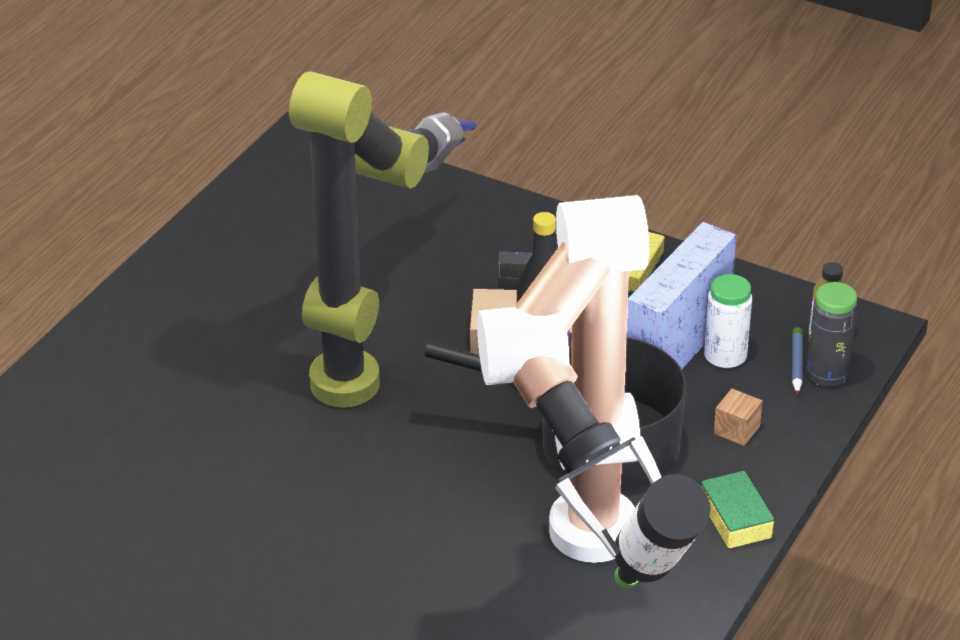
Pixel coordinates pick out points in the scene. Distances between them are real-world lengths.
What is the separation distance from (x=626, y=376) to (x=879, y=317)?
43.6 cm

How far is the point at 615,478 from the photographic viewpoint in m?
3.037

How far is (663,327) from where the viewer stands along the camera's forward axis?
10.725 feet

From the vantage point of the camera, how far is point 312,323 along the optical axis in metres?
3.261

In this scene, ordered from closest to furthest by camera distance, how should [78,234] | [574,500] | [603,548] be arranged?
[574,500]
[603,548]
[78,234]

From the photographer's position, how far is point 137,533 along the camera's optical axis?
123.49 inches

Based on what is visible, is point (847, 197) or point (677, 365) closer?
point (677, 365)

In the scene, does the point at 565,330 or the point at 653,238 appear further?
the point at 653,238

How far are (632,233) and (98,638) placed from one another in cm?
87.8

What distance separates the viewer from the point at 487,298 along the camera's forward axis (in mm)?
3428

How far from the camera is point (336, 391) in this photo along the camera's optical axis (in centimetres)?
330.9

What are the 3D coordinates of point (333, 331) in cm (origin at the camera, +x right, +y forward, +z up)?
(-20.6, 325.4, -1.6)

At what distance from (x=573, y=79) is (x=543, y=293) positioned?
291.1 centimetres

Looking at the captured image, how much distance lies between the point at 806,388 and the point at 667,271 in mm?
270

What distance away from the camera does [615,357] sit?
290.0cm

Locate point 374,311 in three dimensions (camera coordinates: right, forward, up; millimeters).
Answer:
(-150, 3280, 12)

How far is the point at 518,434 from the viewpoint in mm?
3285
